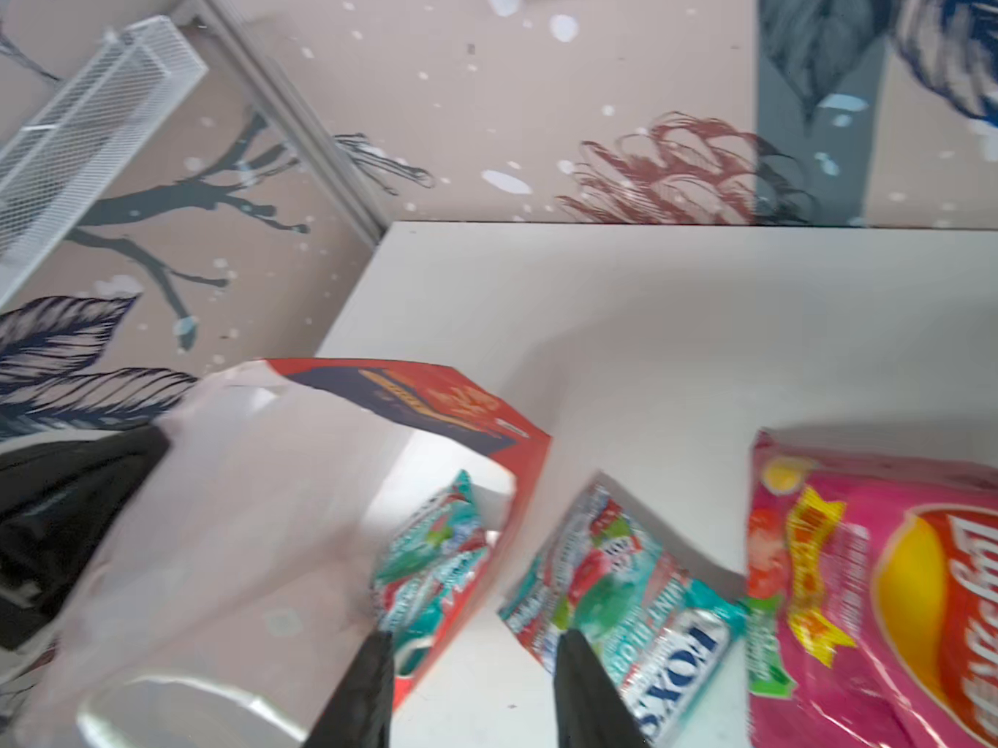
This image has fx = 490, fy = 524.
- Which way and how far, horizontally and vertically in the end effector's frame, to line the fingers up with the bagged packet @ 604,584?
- 3.9 inches to the right, then 8.1 inches down
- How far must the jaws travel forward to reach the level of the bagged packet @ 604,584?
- 7.6 inches
